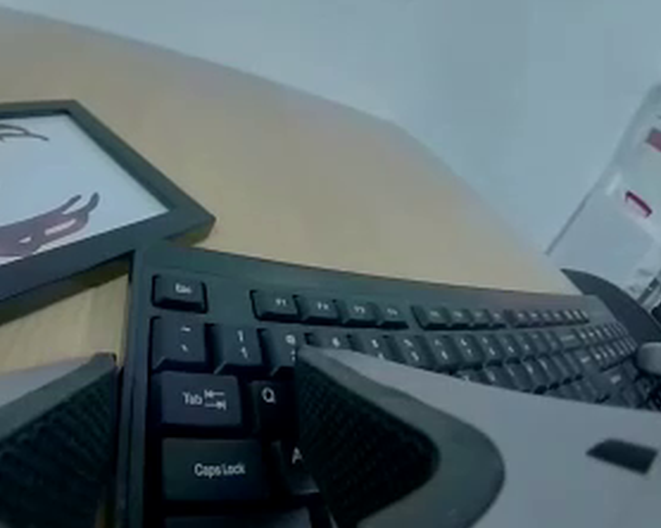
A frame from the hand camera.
I'm trying to tell which is farther from the camera, the keyboard at pixel [424, 341] or the spot at [158, 369]. the keyboard at pixel [424, 341]
Let me know the depth of the spot at [3, 269]. [m] 0.094m
Looking at this photo, is the spot at [243, 17] or the spot at [279, 317] farther from where the picture was taken? the spot at [243, 17]
